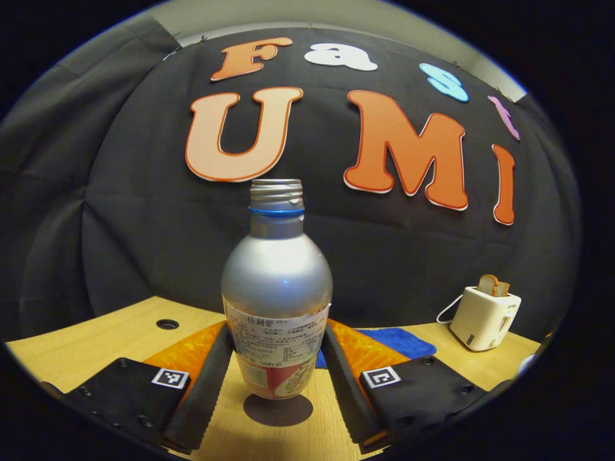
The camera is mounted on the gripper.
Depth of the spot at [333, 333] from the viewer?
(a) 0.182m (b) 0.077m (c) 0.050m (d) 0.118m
(d) 0.118m
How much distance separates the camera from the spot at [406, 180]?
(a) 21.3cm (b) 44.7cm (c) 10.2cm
(b) 44.7cm
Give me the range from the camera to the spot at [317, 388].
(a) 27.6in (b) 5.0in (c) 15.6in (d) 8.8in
(d) 8.8in
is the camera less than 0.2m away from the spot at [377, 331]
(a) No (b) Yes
(a) No
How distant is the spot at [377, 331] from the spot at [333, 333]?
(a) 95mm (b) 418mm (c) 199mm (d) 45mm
(b) 418mm
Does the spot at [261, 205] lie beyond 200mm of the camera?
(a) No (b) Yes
(a) No
